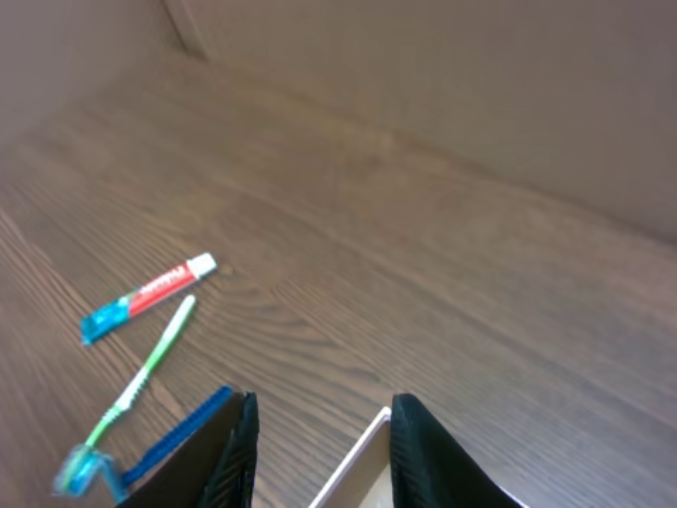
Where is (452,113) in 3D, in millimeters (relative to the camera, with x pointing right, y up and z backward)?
(115, 143, -470)

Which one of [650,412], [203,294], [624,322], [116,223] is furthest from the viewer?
[116,223]

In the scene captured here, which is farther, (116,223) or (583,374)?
(116,223)

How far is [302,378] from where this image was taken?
1.261 ft

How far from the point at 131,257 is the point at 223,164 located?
16.1cm

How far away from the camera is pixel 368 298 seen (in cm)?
42.1

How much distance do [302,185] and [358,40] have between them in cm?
16.5

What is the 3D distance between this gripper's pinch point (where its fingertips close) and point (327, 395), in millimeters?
289

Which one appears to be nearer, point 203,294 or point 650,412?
point 650,412

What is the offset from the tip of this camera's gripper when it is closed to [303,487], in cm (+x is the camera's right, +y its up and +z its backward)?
(-2.1, -13.7, -23.9)

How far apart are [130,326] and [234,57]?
431 mm

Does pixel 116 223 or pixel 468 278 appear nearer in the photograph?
pixel 468 278

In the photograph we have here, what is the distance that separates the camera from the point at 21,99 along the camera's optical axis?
66.7cm

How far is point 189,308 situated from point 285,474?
180 millimetres

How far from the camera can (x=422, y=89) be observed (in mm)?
472

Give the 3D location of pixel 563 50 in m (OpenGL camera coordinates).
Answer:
(0.171, 0.155, -0.352)

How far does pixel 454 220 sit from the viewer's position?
461 mm

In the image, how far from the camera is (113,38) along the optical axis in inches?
28.19

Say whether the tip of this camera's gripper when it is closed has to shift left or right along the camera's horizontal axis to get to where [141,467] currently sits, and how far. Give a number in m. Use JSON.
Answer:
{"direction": "left", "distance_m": 0.151}

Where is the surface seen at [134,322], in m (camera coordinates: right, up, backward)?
(-0.201, -0.067, -0.443)

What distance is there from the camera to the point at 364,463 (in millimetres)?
268

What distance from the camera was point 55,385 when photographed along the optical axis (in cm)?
41.4

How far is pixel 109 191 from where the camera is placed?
1.878 feet

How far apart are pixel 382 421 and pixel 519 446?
136 millimetres

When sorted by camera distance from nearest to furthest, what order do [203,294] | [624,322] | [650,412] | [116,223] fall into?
[650,412] → [624,322] → [203,294] → [116,223]

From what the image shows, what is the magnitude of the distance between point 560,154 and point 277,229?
0.28 metres

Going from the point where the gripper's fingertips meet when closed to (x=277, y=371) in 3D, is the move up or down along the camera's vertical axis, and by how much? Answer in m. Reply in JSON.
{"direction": "down", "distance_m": 0.066}
